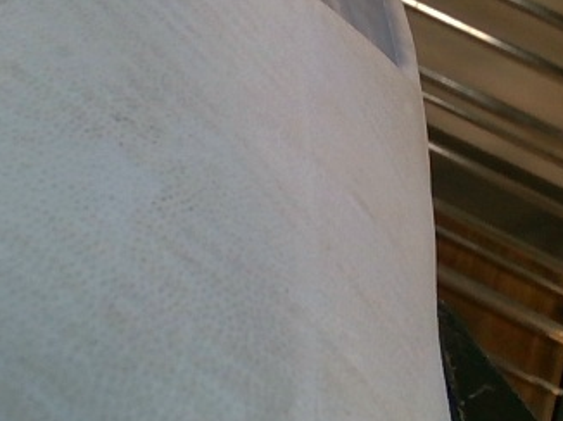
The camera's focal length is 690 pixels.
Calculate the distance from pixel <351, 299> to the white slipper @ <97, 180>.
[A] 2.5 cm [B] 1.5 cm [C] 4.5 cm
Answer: [A]
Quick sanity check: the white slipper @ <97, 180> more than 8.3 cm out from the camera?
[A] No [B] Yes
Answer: [A]
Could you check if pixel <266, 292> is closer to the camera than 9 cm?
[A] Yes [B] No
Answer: [A]
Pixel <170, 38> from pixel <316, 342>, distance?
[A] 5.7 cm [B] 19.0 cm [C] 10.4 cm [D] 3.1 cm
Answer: [D]
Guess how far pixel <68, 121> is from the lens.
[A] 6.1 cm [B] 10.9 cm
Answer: [A]
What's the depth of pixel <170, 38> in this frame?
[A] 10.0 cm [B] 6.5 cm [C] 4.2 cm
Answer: [B]
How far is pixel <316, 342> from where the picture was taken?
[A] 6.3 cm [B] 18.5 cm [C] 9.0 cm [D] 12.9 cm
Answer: [A]
